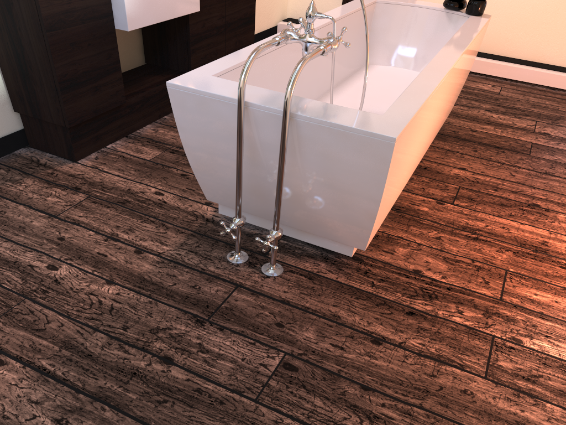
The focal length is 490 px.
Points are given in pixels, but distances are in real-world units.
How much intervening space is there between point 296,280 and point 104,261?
2.45 feet

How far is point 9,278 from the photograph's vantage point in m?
1.79

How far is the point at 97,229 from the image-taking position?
206 centimetres

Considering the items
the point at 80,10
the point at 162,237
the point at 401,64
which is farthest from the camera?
the point at 401,64

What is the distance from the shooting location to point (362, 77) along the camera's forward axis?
301cm

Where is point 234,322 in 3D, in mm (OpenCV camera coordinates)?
(-169, 314, 1694)

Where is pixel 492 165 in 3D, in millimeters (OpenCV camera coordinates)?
(1200, -383, 2809)

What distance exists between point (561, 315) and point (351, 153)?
105 cm

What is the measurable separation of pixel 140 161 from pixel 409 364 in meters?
1.71

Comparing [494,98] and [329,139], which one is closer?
[329,139]

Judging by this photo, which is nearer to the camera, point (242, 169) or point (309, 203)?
point (242, 169)

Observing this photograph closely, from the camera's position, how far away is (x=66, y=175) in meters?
2.40

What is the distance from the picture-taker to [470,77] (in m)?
4.14

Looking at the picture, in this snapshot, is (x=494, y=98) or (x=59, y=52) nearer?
(x=59, y=52)

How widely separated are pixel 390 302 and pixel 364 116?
710 mm

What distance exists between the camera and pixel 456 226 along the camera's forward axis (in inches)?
89.2

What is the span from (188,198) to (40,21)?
96cm

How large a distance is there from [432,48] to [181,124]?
2035 mm

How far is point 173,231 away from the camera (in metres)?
2.09

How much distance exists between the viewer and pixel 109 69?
2474 millimetres

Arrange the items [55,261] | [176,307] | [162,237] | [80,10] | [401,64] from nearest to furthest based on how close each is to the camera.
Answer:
[176,307], [55,261], [162,237], [80,10], [401,64]

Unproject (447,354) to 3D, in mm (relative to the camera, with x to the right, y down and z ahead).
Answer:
(553, 413, 1646)

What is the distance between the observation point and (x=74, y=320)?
1.65 meters
